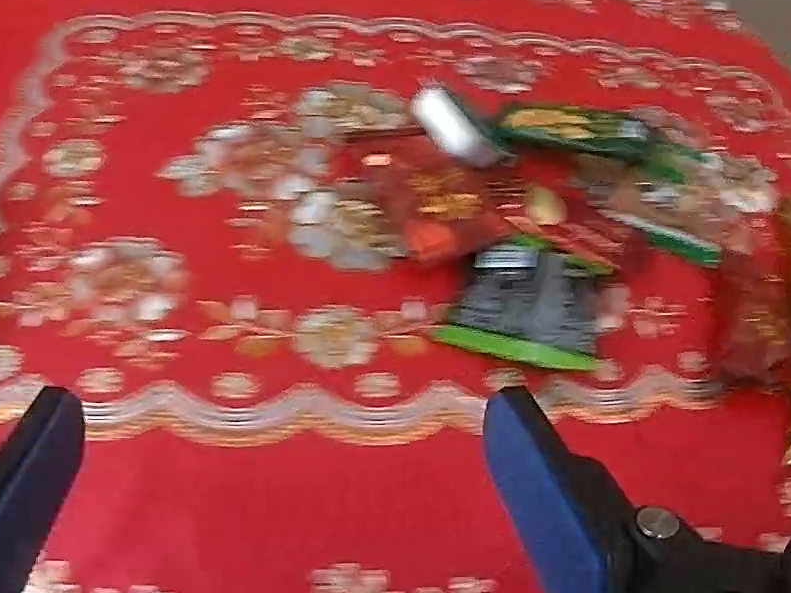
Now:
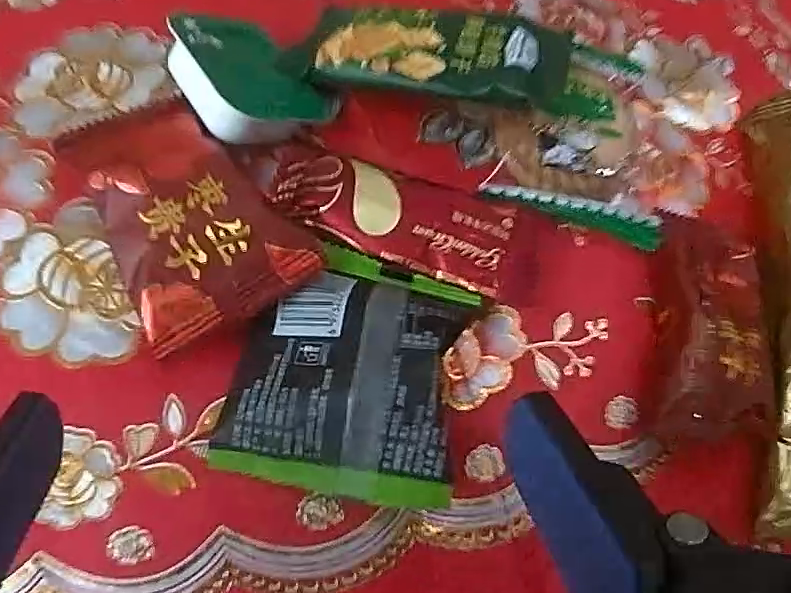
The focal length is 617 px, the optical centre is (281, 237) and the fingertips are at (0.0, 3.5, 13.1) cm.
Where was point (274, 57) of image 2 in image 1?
[478, 118]
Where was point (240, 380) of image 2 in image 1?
[464, 287]
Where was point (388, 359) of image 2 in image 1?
[559, 285]
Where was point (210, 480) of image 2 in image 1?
[437, 348]
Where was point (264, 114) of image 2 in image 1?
[484, 142]
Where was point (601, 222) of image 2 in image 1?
[680, 246]
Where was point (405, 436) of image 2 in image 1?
[573, 325]
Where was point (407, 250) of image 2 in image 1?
[564, 235]
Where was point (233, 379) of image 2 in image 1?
[454, 292]
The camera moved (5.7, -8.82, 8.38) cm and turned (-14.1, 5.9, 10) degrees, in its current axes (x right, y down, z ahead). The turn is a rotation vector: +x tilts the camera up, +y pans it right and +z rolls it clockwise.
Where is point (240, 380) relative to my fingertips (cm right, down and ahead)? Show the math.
Same point in image 1: (464, 287)
Lens distortion: small
Without the rotation = (464, 287) rotated by (14.1, -5.9, -10) degrees = (392, 108)
Disparity in y = 108 − 380 = -272 px
Pixels from centre = 108 − 237 = -129 px
Depth = (focal length × move down − pixels from centre × move ahead) / disparity = (617 × (-8.82) − (-129) × 8.38) / (-272) = (-5441.94 − (-1081.02)) / (-272) = -4360.92 / (-272) = 16.0 cm
Right of the camera = (x − centre x) × depth / focal length = (240 − 281) × 16.0 / 617 = -1.1 cm
Down from the camera = (y − centre y) × depth / focal length = (380 − 237) × 16.0 / 617 = 3.7 cm
Offset = (right, down, depth) − fingertips = (-1.1, 3.7, 16.0) − (0.0, 3.5, 13.1) = (-1.1, 0.2, 2.9) cm
Between the fingers? no
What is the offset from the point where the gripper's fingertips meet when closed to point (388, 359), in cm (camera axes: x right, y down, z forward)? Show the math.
Same point in image 1: (559, 285)
Lens distortion: large, but it has little effect on this depth
Without the rotation = (559, 285) rotated by (14.1, -5.9, -10) degrees = (481, 91)
Disparity in y = 91 − 359 = -268 px
Pixels from centre = 91 − 237 = -146 px
Depth = (focal length × move down − pixels from centre × move ahead) / disparity = (617 × (-8.82) − (-146) × 8.38) / (-268) = (-5441.94 − (-1223.48)) / (-268) = -4218.46 / (-268) = 15.7 cm
Right of the camera = (x − centre x) × depth / focal length = (388 − 281) × 15.7 / 617 = 2.7 cm
Down from the camera = (y − centre y) × depth / focal length = (359 − 237) × 15.7 / 617 = 3.1 cm
Offset = (right, down, depth) − fingertips = (2.7, 3.1, 15.7) − (0.0, 3.5, 13.1) = (2.7, -0.4, 2.6) cm
Between the fingers? no
